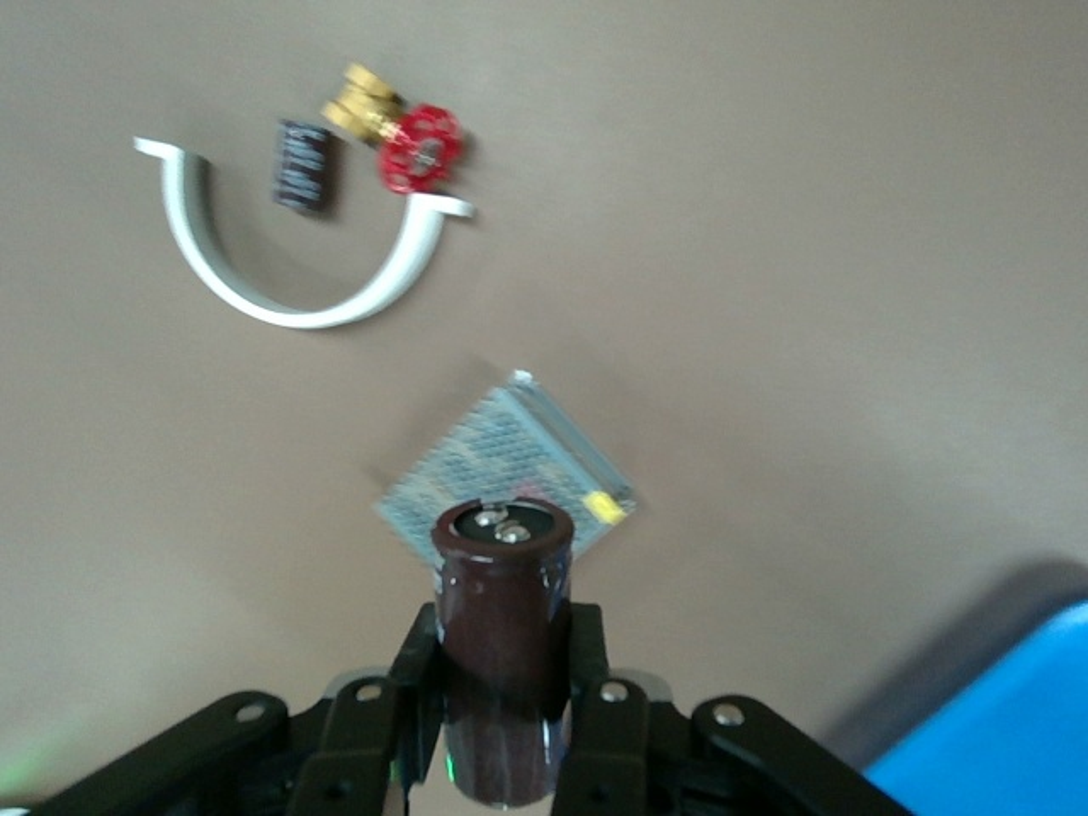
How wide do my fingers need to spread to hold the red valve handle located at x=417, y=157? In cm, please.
5.1 centimeters
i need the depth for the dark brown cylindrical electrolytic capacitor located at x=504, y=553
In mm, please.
131 millimeters
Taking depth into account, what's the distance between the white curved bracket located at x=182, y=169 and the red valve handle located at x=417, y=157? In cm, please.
15.3 centimeters
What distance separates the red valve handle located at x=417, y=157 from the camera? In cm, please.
34.5 centimeters
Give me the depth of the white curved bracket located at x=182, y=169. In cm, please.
38.6 centimeters
